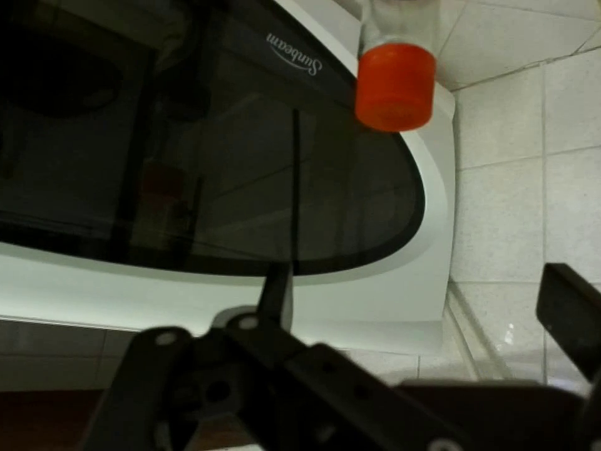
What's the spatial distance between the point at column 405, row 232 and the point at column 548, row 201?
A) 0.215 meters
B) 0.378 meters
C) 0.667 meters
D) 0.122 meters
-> D
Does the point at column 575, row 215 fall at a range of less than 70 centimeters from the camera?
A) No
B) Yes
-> B
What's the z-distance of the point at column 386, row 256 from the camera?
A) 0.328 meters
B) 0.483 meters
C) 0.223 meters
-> A
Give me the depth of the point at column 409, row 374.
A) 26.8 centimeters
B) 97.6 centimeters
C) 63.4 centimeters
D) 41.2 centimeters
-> D
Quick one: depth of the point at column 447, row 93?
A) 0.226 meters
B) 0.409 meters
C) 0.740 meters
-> B
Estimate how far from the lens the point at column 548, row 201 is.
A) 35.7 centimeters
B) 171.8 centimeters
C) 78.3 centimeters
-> A
